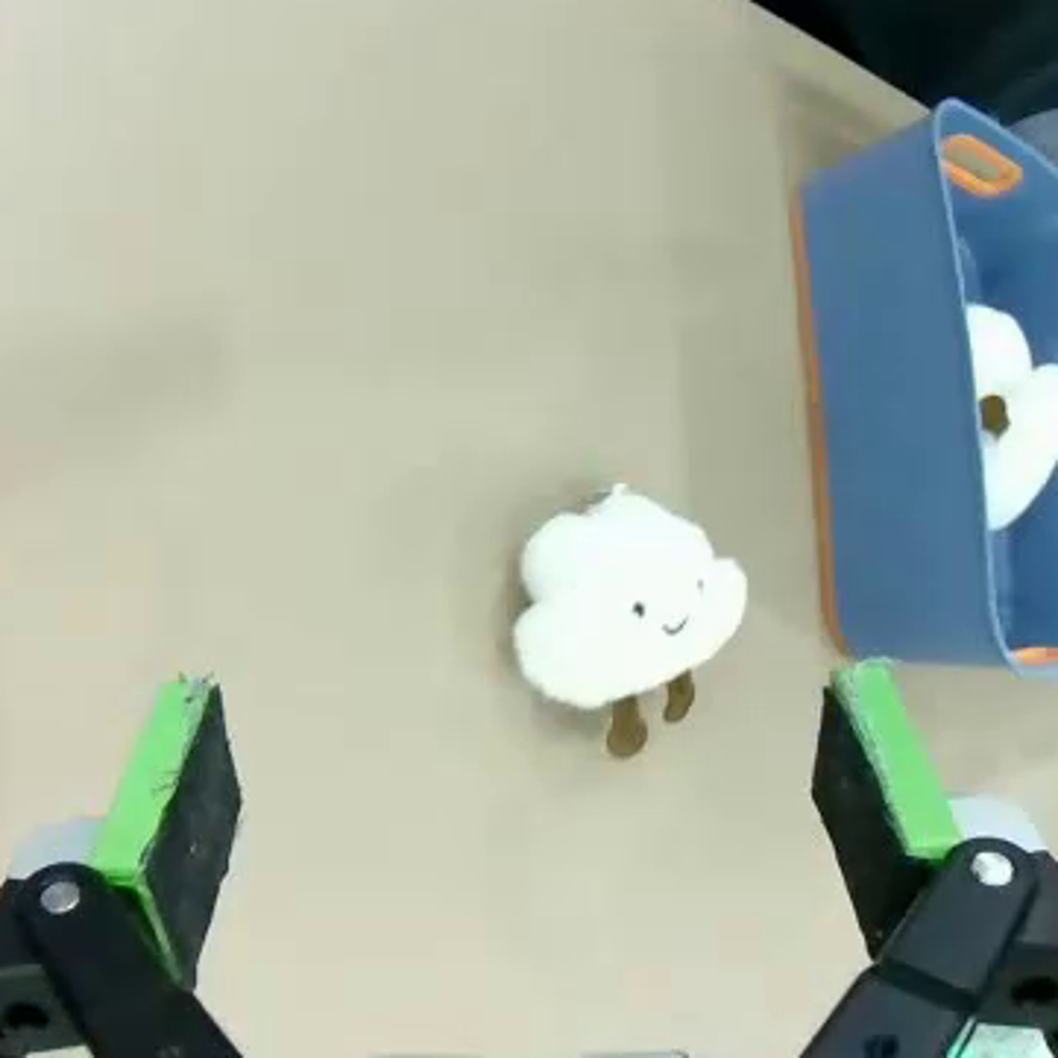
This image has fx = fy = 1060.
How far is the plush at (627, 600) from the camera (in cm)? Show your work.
Real span ~ 8.4 cm
Edges: (551, 697), (690, 523)
Apparent span = sqrt((690 - 551)**2 + (697 - 523)**2) = 223 px
Distance = focal length * real span / apparent span = 1060 * 8.4 / 223 = 39.9 cm
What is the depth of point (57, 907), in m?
0.094
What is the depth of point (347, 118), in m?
0.372
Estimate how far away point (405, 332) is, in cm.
37.2
